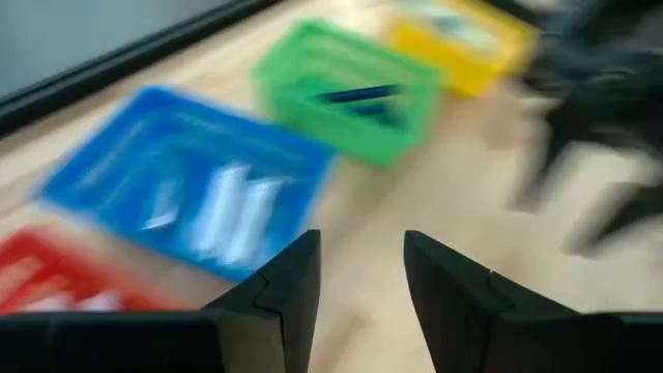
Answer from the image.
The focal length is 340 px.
**Question:** Is the gripper's aim off the small toothpaste tube seen at <263, 188> by no more than 2 in?
**Answer:** no

**Question:** 14 in forward along the gripper axis — would that still leave it short of the small toothpaste tube seen at <263, 188>?
**Answer:** no

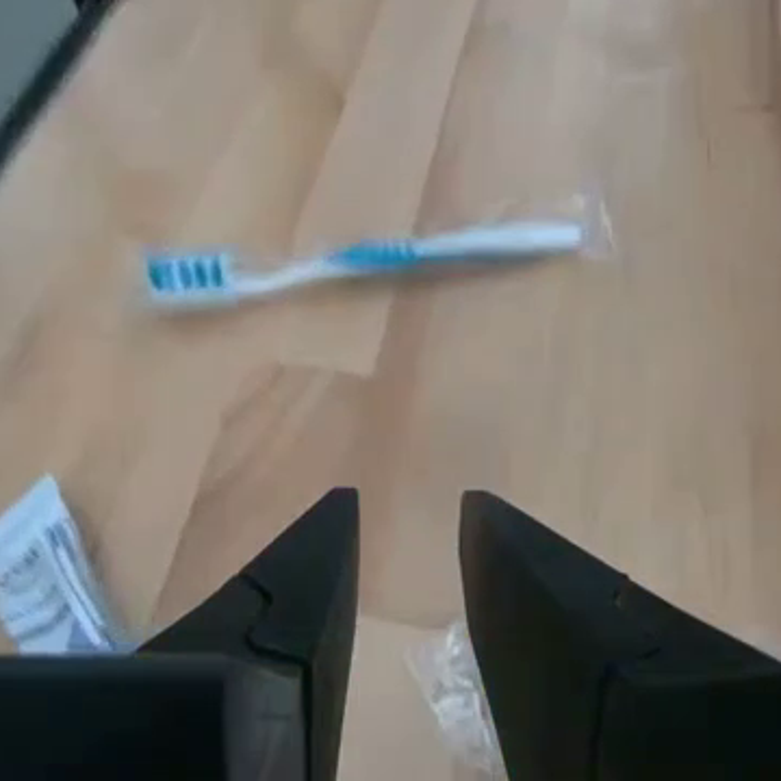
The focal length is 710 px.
**Question:** 2 in forward along the gripper axis — would that still leave it short of the white toothpaste tube?
**Answer:** yes

